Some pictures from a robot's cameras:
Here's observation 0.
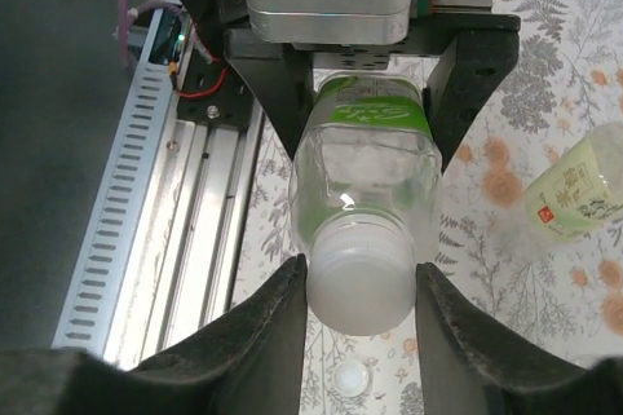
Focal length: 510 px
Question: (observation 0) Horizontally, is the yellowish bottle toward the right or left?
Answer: right

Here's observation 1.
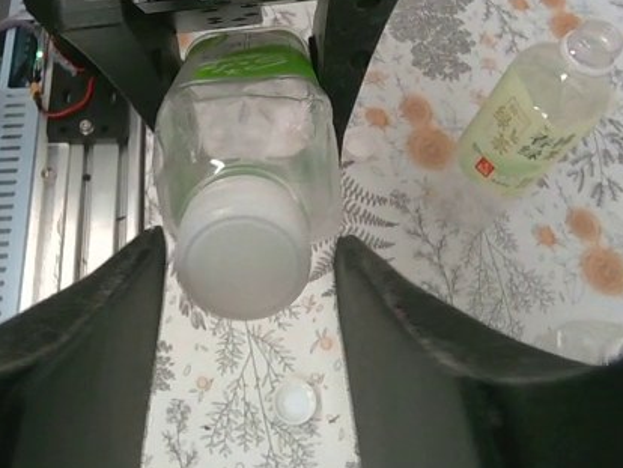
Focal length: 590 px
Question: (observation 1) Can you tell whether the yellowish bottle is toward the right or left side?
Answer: right

